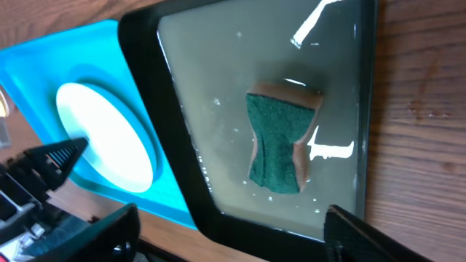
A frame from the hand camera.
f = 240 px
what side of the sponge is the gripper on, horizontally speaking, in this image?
Left
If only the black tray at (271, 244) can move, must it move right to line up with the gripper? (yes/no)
No
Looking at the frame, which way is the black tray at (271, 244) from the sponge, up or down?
Down
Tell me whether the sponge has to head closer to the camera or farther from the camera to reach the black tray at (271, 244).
Farther
